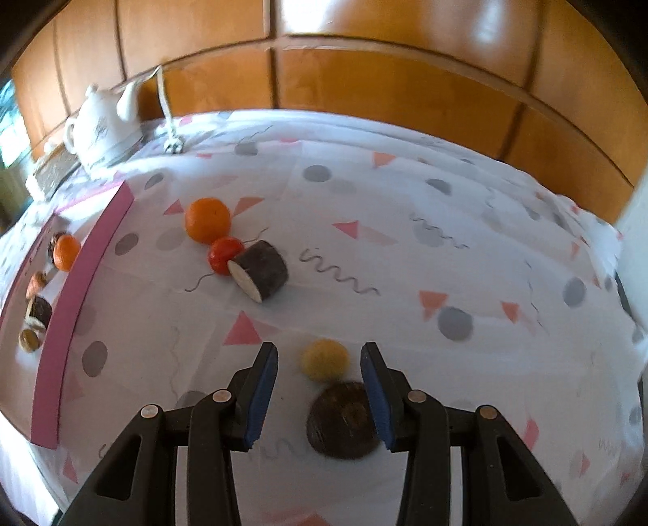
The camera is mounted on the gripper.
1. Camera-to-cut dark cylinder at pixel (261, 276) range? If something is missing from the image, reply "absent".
about 15.2 centimeters
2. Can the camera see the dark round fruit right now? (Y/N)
Y
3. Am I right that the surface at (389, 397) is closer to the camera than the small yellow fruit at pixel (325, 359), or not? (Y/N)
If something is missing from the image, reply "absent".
Y
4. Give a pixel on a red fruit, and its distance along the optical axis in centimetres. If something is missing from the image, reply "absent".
(225, 254), 16.8 centimeters
